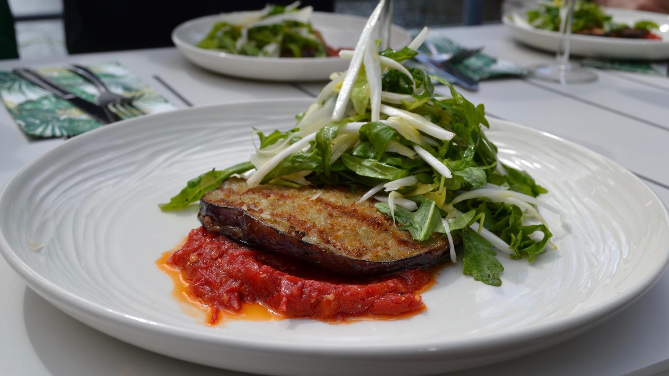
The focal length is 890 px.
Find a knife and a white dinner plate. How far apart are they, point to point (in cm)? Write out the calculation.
Knife: at (68, 96), depth ~ 89.8 cm
White dinner plate: at (280, 66), depth ~ 95.8 cm
Offset in the image plane ~ 21.4 cm
Depth offset = 95.8 - 89.8 = 6.0 cm
Total distance = sqrt(offset in the image plane**2 + depth offset**2) = sqrt(21.4**2 + 6.0**2) = 22.2 cm
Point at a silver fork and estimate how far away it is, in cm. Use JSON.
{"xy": [109, 95], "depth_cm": 91.3}
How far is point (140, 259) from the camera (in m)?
0.644
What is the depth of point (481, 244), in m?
0.654
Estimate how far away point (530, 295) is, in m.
0.613
